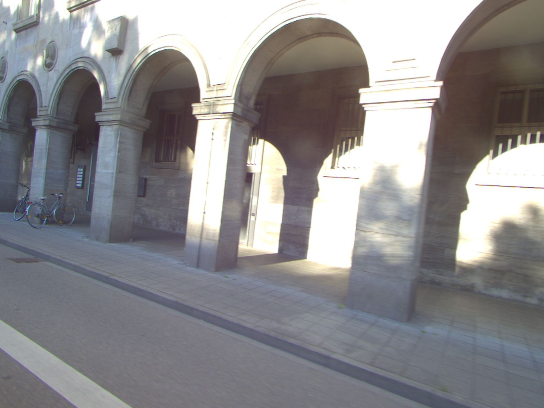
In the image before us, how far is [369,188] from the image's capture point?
17.0 ft

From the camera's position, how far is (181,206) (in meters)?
12.1

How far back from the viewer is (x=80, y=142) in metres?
15.7

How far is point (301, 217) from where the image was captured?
9581 mm

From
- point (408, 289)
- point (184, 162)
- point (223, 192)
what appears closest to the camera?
point (408, 289)

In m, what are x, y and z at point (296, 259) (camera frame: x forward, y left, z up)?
(9.09, -0.65, -1.47)

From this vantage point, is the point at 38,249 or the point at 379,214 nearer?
the point at 379,214

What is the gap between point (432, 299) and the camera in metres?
6.36

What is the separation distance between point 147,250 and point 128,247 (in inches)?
19.9

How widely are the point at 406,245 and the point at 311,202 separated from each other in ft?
15.6

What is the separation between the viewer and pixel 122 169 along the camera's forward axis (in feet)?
28.7

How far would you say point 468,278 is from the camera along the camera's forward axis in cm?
732

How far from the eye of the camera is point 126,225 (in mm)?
8953

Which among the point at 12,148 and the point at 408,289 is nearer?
the point at 408,289

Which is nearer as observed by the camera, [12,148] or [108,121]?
[108,121]

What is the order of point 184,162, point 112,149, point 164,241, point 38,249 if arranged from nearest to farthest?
point 38,249 → point 112,149 → point 164,241 → point 184,162

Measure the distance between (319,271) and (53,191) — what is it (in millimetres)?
8830

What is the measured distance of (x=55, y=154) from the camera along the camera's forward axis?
422 inches

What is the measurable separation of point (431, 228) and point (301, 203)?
3437mm

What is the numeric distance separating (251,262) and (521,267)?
5.76m

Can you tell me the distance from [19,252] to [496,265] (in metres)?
10.2

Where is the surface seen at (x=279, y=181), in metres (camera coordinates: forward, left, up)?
(10.06, -0.21, 0.66)

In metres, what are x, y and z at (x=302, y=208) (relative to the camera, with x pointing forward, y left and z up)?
(9.58, -0.87, -0.14)
